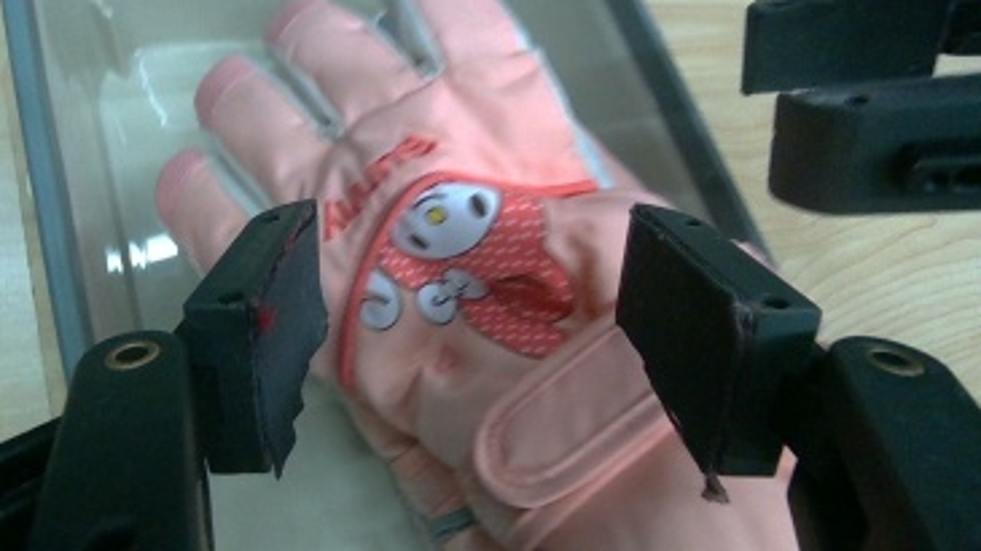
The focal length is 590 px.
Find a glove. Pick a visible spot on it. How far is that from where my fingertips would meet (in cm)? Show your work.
Where the fingertips would meet: at (469, 267), depth ≈ 11.4 cm
Glove: at (455, 240), depth ≈ 12.5 cm
Ahead = object depth − fingertip depth = 12.5 − 11.4 = 1.1 cm
Right of the fingertips ≈ -0.2 cm
Down from the fingertips ≈ -0.5 cm
Distance = √(ahead² + right² + down²) = √(1.1² + (-0.2)² + (-0.5)²) = 1.2 cm
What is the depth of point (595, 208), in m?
0.12
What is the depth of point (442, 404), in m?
0.13
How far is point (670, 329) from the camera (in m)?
0.08
